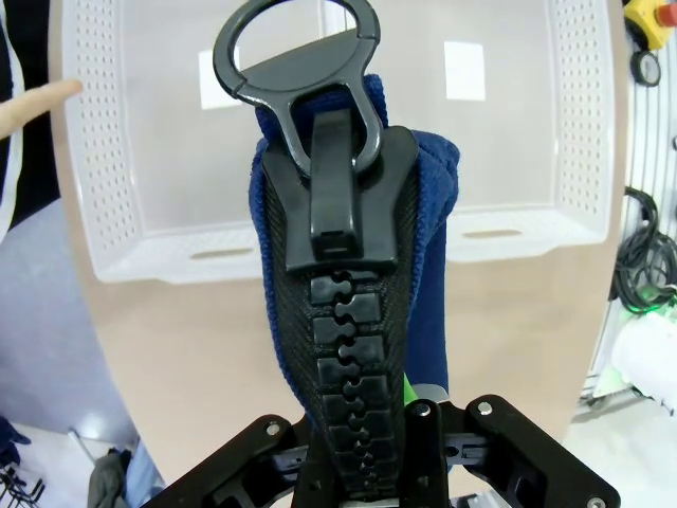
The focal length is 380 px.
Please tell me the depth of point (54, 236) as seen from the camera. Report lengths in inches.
Roughly 49.7 inches from the viewpoint.

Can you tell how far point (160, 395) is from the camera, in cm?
The camera is 40.2 centimetres from point (160, 395).

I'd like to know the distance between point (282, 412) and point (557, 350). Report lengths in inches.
They're about 13.1 inches apart.

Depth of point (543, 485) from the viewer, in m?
Maybe 0.071 metres.

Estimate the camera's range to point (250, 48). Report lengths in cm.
Its depth is about 28.1 centimetres.

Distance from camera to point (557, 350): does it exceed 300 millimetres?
yes

